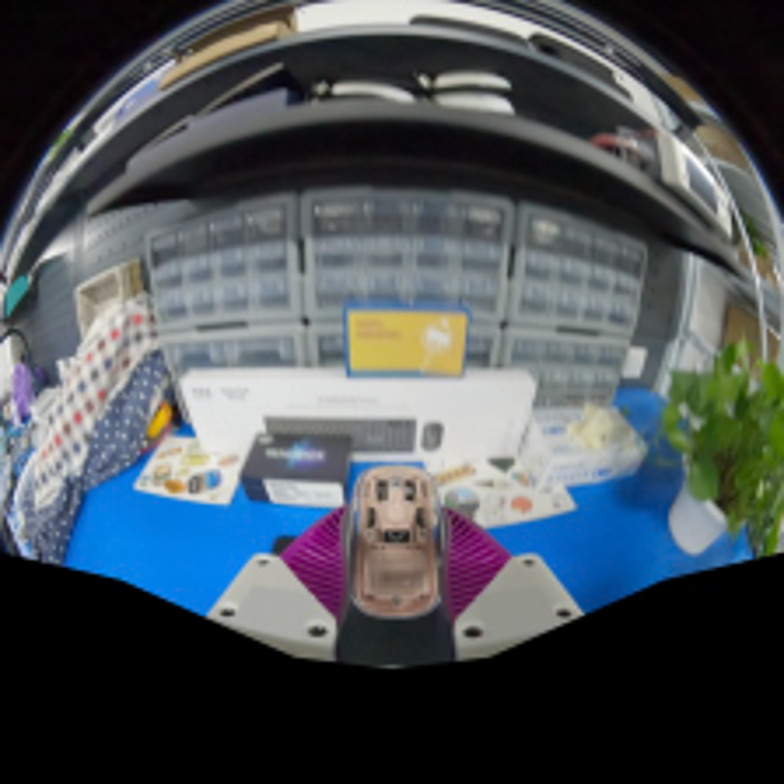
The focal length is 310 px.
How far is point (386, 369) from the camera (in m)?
0.390
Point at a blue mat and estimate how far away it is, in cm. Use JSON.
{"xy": [159, 544], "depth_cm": 28.2}
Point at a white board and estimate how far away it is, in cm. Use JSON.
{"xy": [351, 414], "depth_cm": 42.4}
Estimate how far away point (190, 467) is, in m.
0.422
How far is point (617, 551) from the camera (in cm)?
28.3
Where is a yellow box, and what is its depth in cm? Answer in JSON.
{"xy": [407, 341], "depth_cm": 37.3}
